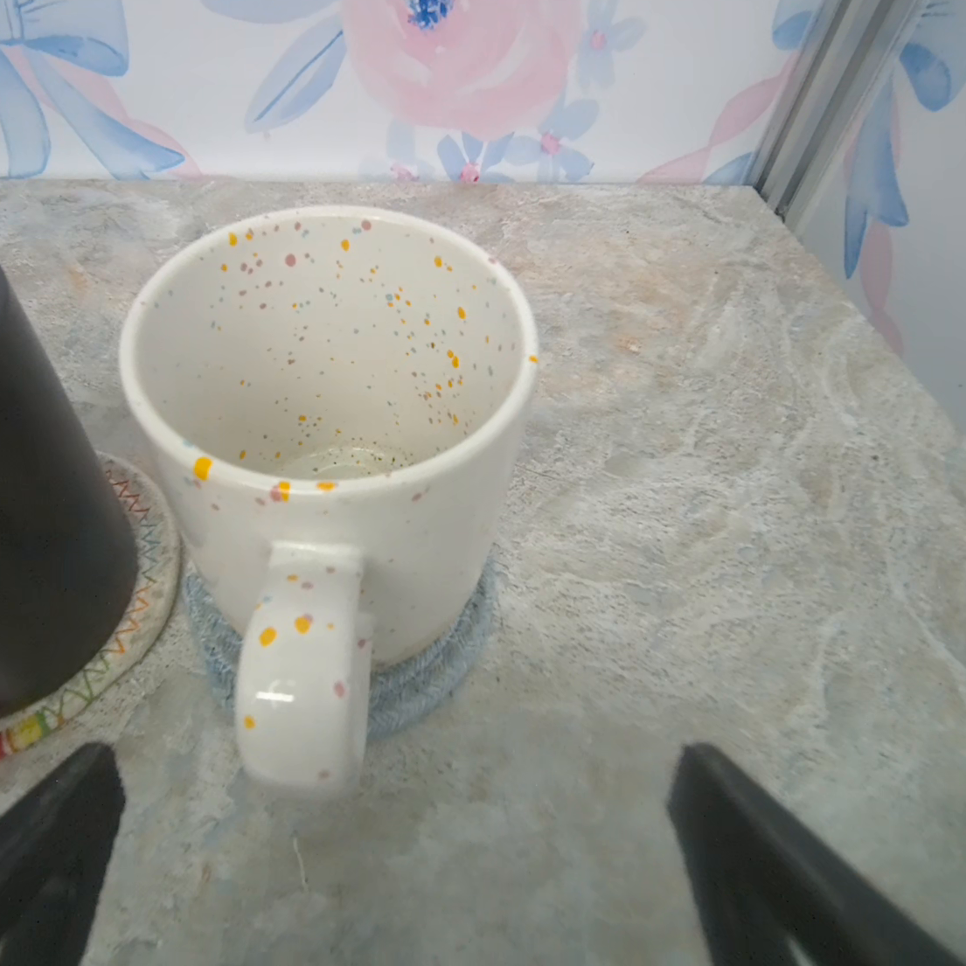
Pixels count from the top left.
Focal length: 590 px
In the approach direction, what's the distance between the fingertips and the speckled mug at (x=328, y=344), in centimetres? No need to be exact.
11 centimetres
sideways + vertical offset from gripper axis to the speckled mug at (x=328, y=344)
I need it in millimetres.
left: 25 millimetres; up: 32 millimetres
